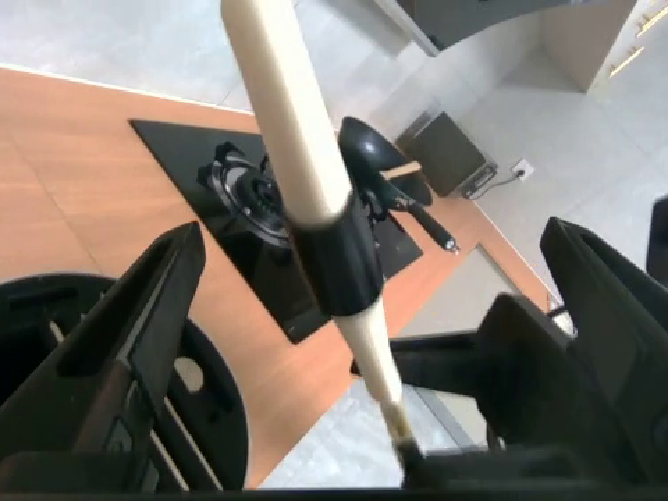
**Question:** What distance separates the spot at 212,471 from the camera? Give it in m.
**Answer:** 0.214 metres

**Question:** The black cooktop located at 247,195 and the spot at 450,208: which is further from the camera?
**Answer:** the spot at 450,208

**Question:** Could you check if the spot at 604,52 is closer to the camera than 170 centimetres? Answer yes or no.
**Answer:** yes

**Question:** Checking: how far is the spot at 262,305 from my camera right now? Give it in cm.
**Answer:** 58.6 centimetres

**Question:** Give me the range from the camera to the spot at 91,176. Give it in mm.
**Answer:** 533 millimetres

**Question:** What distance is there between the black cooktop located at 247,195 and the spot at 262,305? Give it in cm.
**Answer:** 17.7 centimetres

